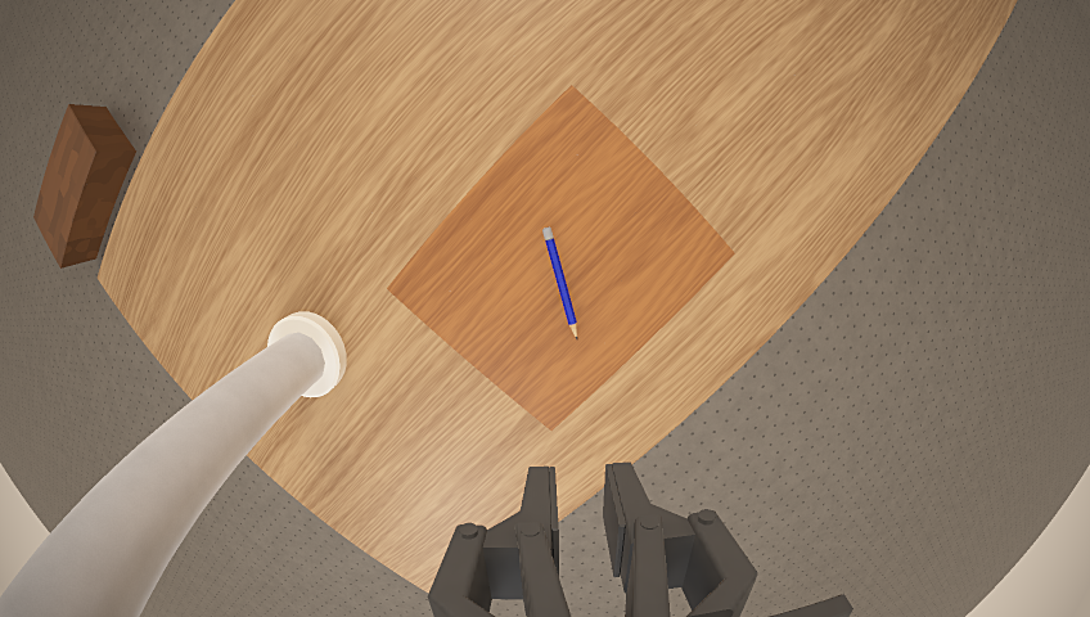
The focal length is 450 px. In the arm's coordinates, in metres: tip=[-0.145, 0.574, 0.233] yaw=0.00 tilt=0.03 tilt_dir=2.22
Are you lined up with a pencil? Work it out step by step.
Pencil: at (561, 279)
Where the gripper would land: (557, 290)
Error right in the picture ≈ 0.002 m
Error up in the picture ≈ 0.011 m
Picture right, in the arm's axes = (cos(yaw), sin(yaw)) = (cos(0.00), sin(0.00)) = (1.000, 0.000)
Picture up, in the arm's axes = (-sin(yaw), cos(yaw)) = (0.000, 1.000)
Move = error right × picture right + error up × picture up = 0.002 × (1.000, 0.000) + 0.011 × (0.000, 1.000) = (0.002, 0.011) m
New position = tip + move = (-0.145, 0.574) + (0.002, 0.011) = (-0.143, 0.585) m
Length of the move = √(0.002² + 0.011²) = 0.011 m
Lined up (within 0.02 m)? 0.011 < 0.02, so yes
